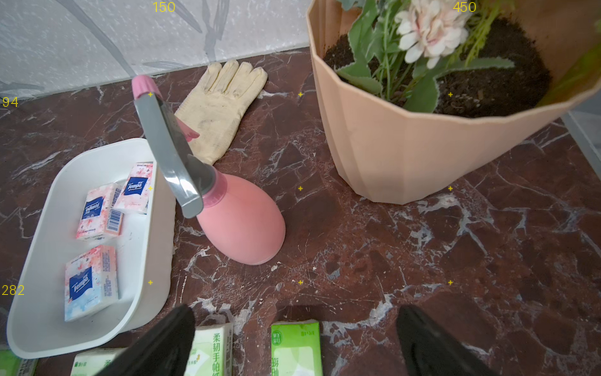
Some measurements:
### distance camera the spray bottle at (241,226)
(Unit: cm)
Around 19.7 cm.

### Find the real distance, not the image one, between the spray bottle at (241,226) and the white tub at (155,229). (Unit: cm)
They're about 14.7 cm apart.

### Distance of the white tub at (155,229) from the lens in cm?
Somewhere near 26.6 cm.

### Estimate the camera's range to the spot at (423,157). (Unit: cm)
About 15.3 cm from the camera.

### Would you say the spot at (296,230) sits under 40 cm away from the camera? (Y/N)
Y

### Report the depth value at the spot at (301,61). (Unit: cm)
It's 42.5 cm away.

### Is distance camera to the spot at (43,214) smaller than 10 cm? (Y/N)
N

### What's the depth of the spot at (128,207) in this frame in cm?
Approximately 30.6 cm.

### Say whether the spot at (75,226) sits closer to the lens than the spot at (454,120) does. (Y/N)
N

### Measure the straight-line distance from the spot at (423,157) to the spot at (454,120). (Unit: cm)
Roughly 3.8 cm.

